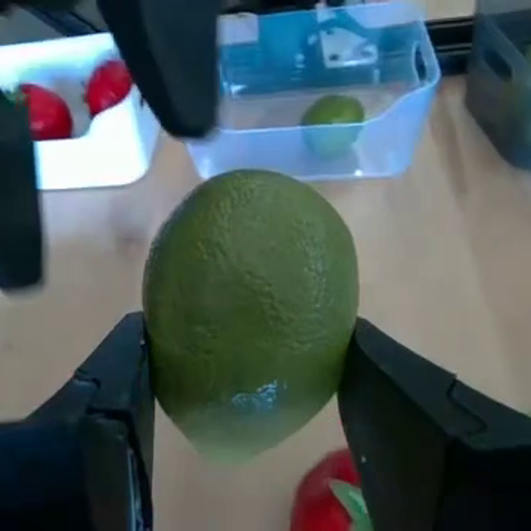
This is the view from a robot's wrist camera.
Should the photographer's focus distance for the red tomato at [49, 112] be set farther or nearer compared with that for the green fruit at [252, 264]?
farther
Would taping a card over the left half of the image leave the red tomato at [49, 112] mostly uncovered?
no
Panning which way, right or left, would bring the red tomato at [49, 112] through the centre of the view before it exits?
left
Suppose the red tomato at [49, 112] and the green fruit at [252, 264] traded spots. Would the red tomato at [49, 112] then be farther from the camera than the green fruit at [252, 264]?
no
